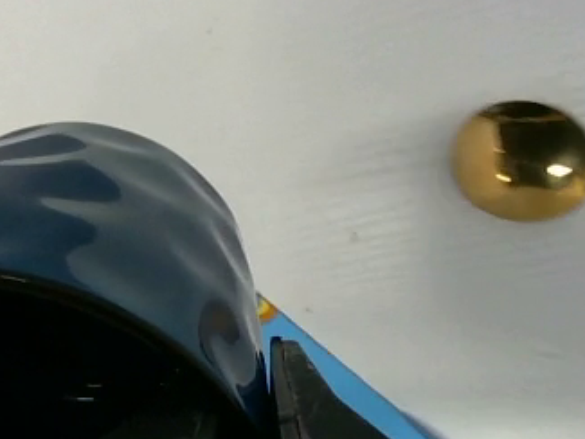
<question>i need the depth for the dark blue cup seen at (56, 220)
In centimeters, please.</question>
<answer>10.5 centimeters.</answer>
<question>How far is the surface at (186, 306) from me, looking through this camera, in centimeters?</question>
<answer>11.0 centimeters.</answer>
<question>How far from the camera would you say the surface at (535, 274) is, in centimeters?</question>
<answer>26.0 centimeters.</answer>
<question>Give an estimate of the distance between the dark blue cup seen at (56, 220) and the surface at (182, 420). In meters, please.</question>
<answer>0.036 meters.</answer>
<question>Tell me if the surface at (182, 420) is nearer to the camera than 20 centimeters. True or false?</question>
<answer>True.</answer>
